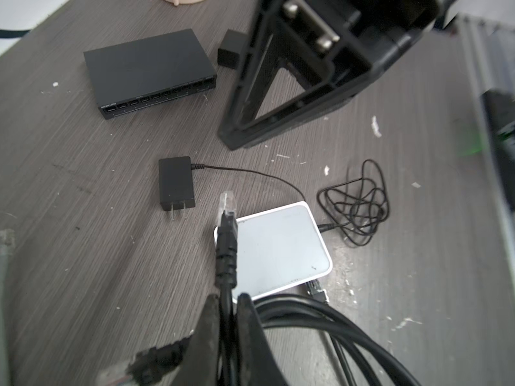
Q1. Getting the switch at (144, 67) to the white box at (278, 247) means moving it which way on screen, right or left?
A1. right

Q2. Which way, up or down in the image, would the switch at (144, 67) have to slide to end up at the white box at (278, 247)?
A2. down

